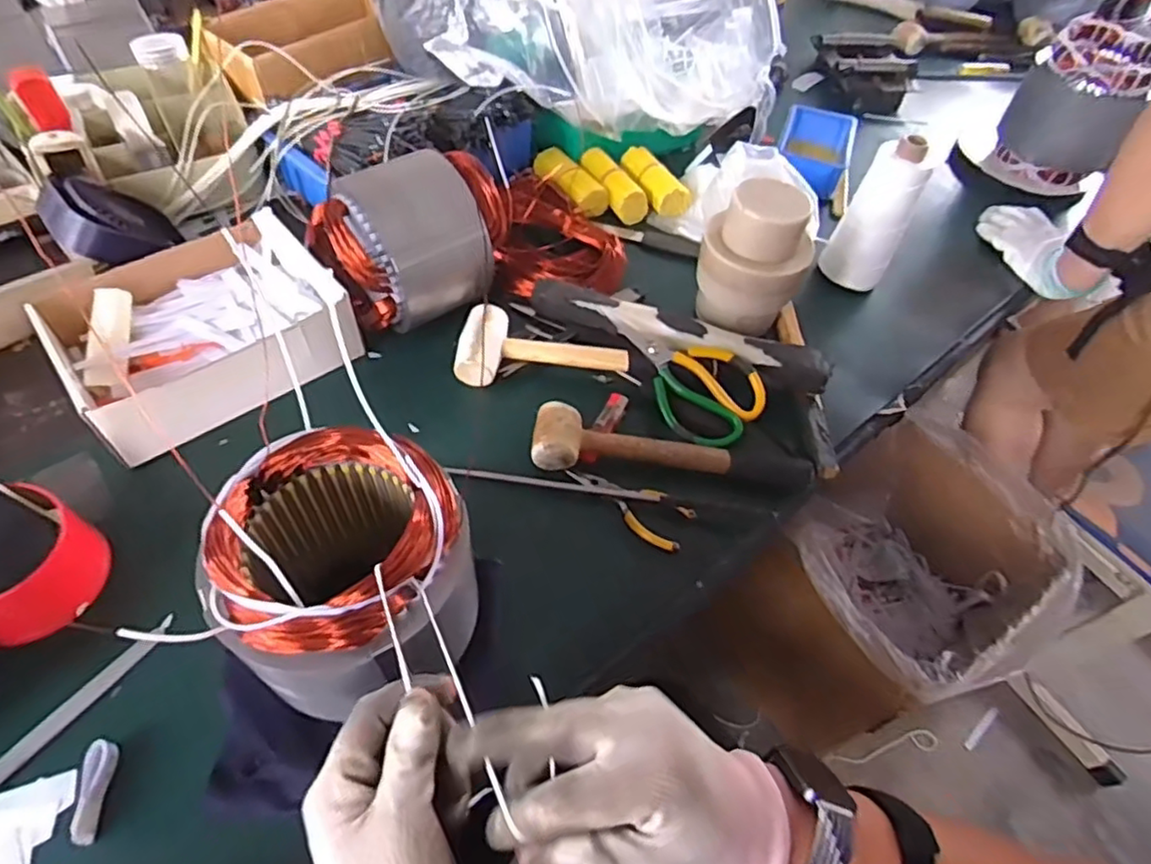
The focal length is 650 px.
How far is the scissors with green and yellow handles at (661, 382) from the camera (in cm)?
65.7
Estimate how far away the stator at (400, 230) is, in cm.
65.8
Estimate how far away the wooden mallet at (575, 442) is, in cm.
60.9
